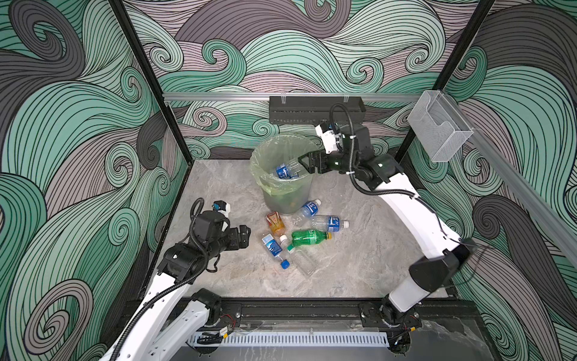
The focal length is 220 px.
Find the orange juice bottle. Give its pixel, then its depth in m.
(277, 225), 0.917 m
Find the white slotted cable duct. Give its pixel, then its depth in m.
(366, 339), 0.712 m
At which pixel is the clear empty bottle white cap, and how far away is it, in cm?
(305, 263), 86.5 cm
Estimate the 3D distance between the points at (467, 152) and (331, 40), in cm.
65.4
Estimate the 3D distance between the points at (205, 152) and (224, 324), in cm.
85.2
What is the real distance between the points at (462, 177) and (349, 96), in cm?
54.6
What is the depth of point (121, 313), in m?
0.753
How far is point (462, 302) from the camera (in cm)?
82.1
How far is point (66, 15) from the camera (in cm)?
57.2
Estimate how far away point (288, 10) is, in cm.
74.0
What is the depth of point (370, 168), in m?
0.497
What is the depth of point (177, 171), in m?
1.142
